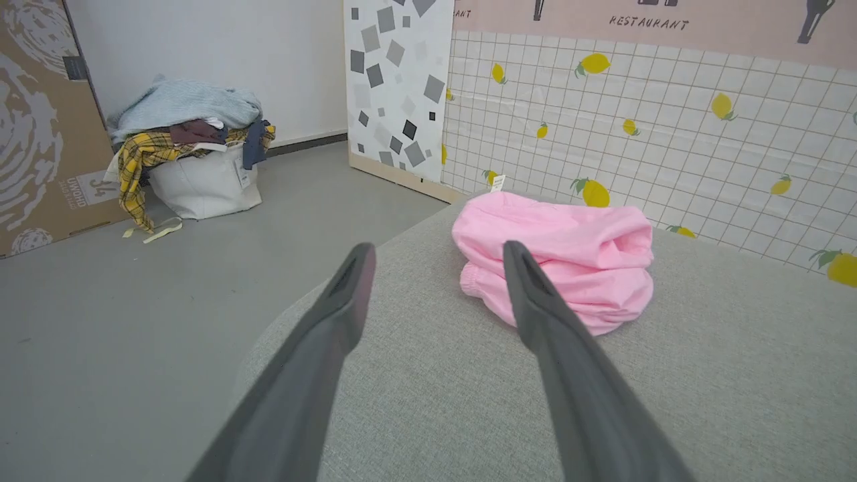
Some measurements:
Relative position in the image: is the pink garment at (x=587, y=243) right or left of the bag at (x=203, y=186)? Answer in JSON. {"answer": "right"}
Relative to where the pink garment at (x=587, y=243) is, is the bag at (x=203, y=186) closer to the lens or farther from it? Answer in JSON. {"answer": "farther"}
